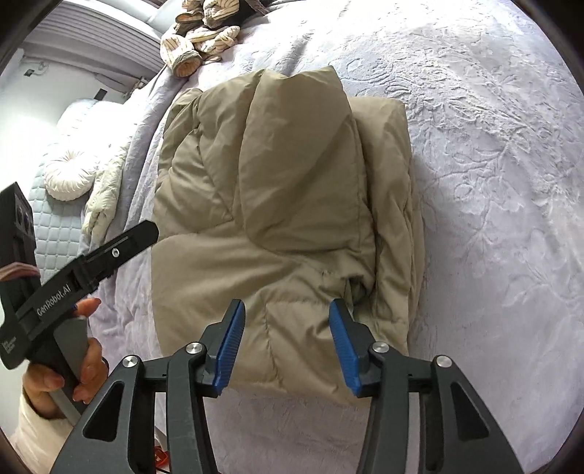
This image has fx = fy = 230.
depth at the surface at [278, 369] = 5.8 inches
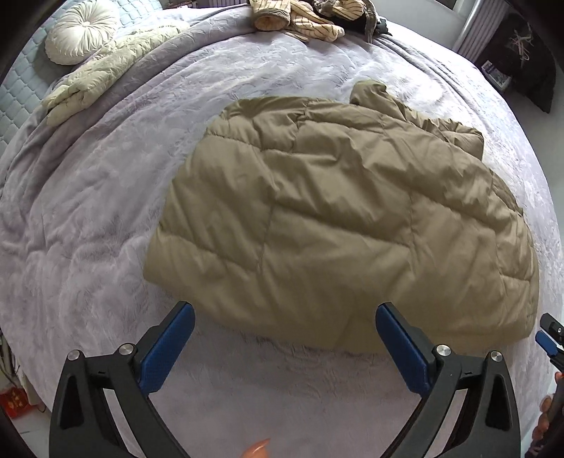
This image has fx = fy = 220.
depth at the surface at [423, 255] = 6.3 inches
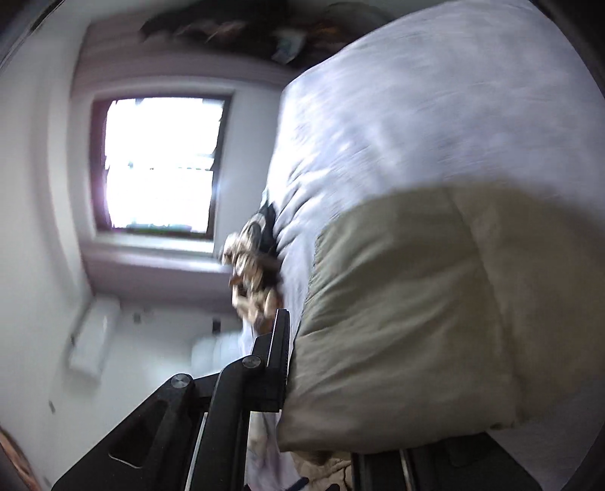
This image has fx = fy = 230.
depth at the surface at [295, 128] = 28.4 inches
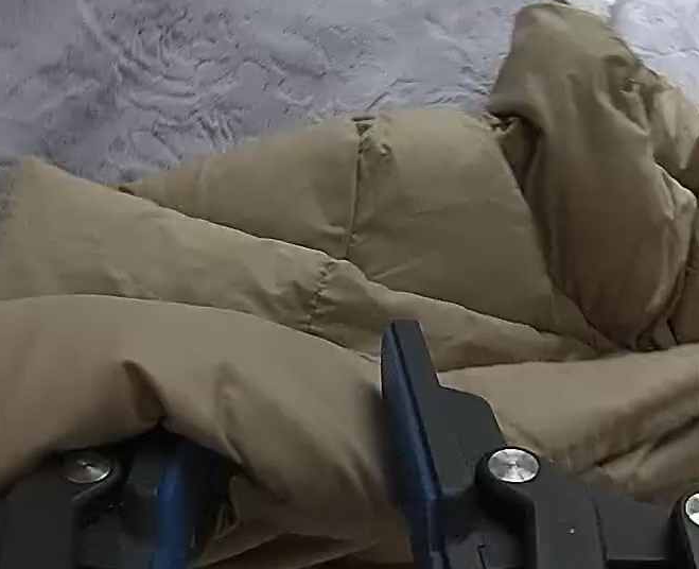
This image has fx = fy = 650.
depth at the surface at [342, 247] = 8.4 inches
